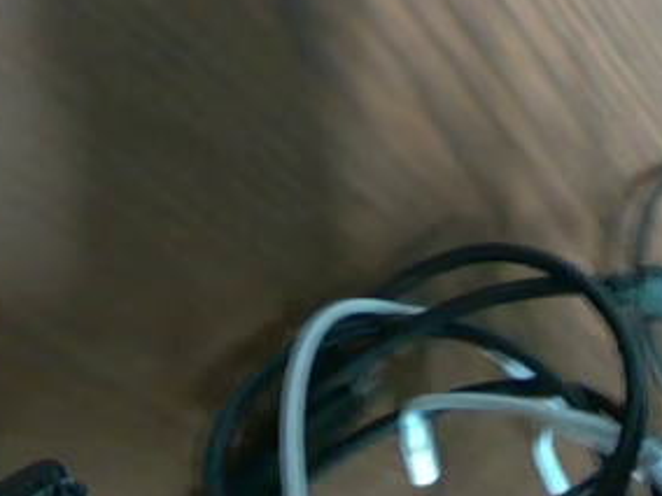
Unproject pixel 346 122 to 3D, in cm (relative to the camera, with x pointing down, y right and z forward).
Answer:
(-3.1, 0.4, 18.7)

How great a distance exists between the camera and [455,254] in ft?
0.648

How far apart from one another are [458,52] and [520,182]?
43 millimetres

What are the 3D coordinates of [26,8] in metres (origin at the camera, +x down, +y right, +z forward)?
(-0.045, -0.055, 0.150)

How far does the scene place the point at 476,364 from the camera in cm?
20.7

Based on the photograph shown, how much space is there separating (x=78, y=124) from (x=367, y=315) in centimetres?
7.4

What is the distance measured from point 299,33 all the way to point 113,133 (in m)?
0.051

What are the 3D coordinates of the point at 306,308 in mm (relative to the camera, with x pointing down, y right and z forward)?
(14, -5, 179)

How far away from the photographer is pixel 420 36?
201mm

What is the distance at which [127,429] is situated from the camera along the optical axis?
15.7 centimetres

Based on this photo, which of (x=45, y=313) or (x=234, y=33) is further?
(x=234, y=33)

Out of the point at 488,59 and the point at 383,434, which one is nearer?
the point at 383,434

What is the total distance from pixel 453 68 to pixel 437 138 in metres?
0.021

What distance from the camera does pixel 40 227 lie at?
0.493 ft

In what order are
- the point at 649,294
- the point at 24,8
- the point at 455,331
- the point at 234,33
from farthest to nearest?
the point at 649,294, the point at 455,331, the point at 234,33, the point at 24,8

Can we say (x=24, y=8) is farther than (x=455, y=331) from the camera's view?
No

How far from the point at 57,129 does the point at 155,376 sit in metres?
0.052

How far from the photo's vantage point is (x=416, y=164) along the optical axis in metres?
0.198

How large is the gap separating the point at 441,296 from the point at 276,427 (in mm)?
57

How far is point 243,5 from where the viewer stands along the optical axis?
17.3cm

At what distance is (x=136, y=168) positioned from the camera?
160 millimetres

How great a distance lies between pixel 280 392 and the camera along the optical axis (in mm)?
171

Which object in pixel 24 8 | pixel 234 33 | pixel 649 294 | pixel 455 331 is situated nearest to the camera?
pixel 24 8
